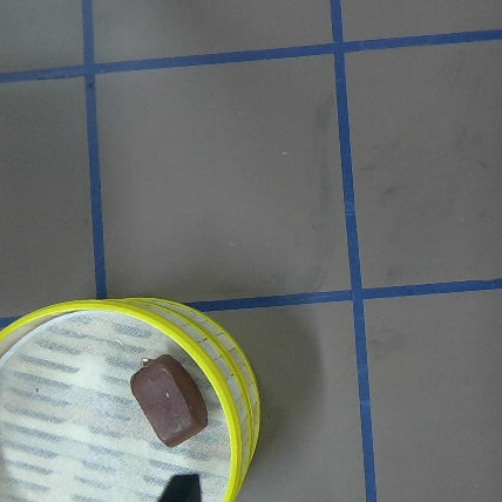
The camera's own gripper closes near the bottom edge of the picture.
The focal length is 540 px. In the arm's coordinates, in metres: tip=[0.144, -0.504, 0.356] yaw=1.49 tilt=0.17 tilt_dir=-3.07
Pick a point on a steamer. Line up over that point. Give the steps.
Steamer: at (238, 387)
Where the gripper would land: (347, 370)
Error right in the image: about -0.088 m
Error up in the image: about -0.005 m
Image right, in the arm's axes = (cos(yaw), sin(yaw)) = (cos(1.49), sin(1.49)) = (0.081, 0.997)
Image up, in the arm's axes = (-sin(yaw), cos(yaw)) = (-0.997, 0.081)
Move = error right * image right + error up * image up = -0.088 * (0.081, 0.997) + (-0.005) * (-0.997, 0.081) = (-0.002, -0.088) m
Target = tip + move = (0.144, -0.504) + (-0.002, -0.088) = (0.142, -0.592) m
Length of the move = sqrt((-0.002)^2 + (-0.088)^2) = 0.088 m
Already lined up (within 0.02 m)? 0.088 >= 0.02, so no
